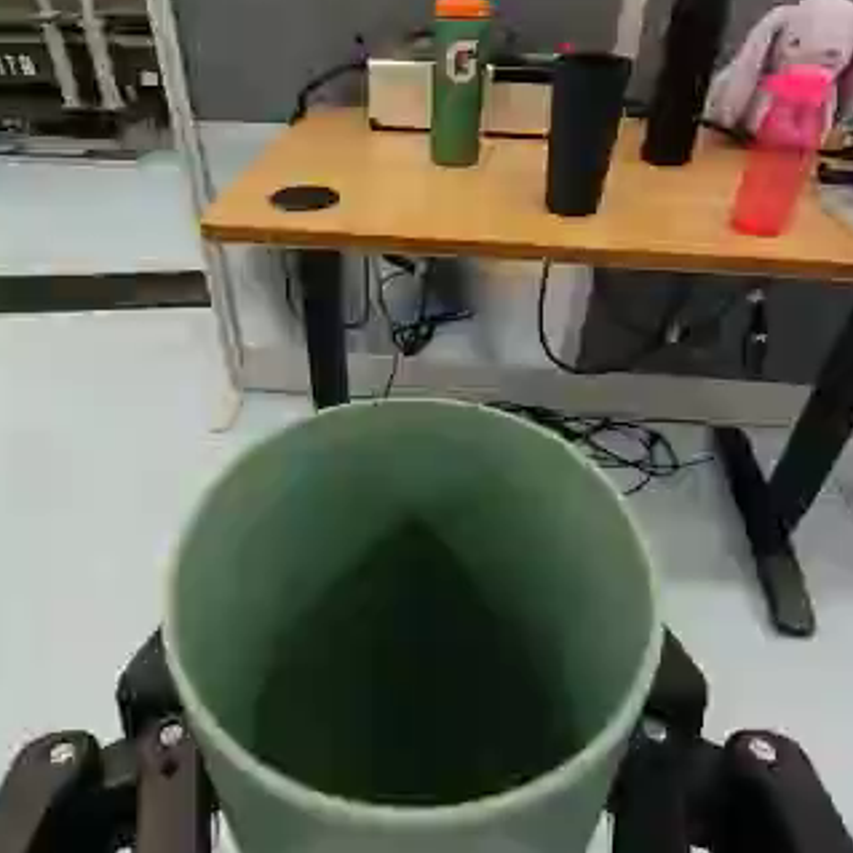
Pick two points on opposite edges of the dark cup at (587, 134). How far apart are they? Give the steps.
True span ≈ 7.5 cm
Edge pixels: (552, 130), (616, 138)
Span in pixels = √((616 − 552)² + (138 − 130)²) = 64 px
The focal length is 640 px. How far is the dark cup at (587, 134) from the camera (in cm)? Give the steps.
Distance from the camera = focal length × true span ÷ span in pixels = 640 × 7.5 ÷ 64 = 75.0 cm
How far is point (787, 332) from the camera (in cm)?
140.8
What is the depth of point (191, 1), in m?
1.167
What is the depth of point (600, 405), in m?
1.565
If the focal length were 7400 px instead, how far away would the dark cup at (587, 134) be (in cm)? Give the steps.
Distance from the camera = focal length × true span ÷ span in pixels = 7400 × 7.5 ÷ 64 = 867.2 cm
